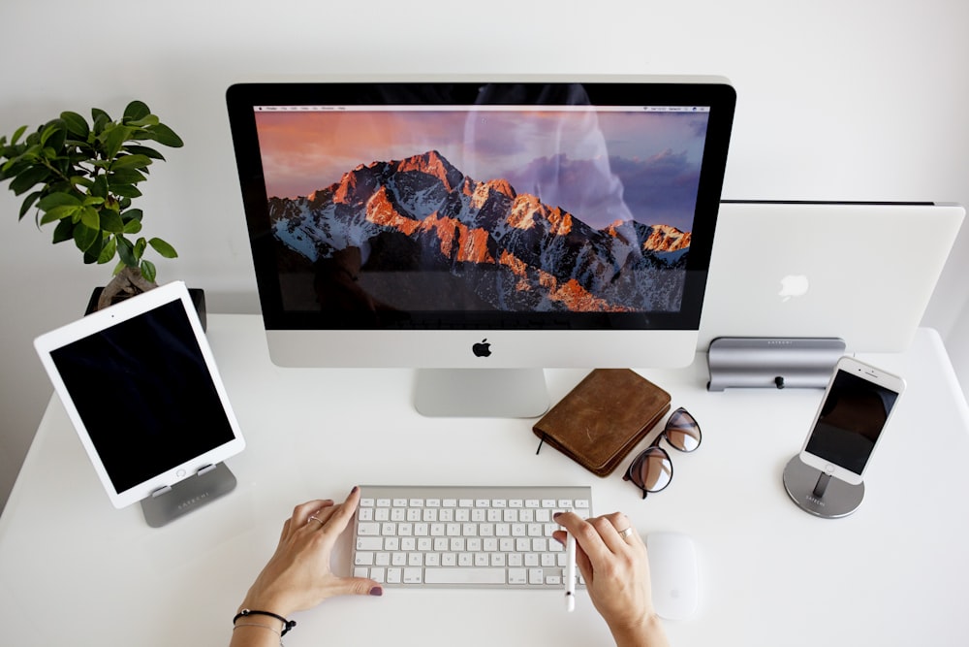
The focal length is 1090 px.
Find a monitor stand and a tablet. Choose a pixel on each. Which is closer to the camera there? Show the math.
Monitor stand: pixel (481, 393), depth ≈ 146.0 cm
Tablet: pixel (142, 392), depth ≈ 127.1 cm
Compare the depths: 127.1 < 146.0
Answer: tablet
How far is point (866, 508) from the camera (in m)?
1.338
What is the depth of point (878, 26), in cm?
136.8
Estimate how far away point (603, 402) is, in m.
1.434
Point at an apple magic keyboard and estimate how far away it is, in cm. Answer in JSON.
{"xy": [463, 535], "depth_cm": 129.8}
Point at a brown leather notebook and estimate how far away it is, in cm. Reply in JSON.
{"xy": [604, 418], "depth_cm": 141.3}
